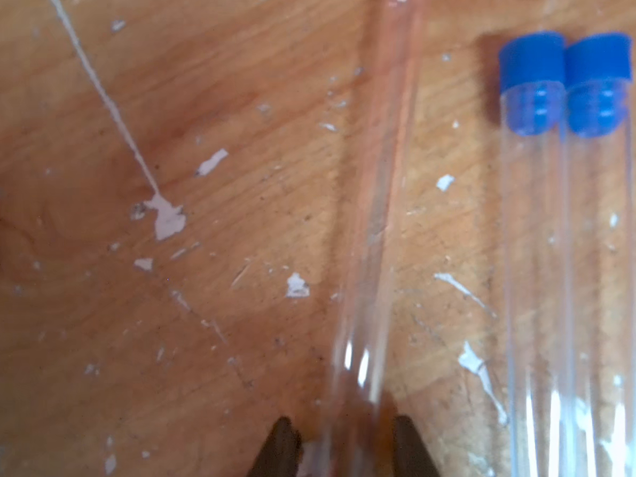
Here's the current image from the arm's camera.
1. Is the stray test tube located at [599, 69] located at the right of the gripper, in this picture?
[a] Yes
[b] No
a
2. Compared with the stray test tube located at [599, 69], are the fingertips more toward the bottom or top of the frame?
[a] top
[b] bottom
b
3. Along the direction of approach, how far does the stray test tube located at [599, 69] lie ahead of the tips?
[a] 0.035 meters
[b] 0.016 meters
a
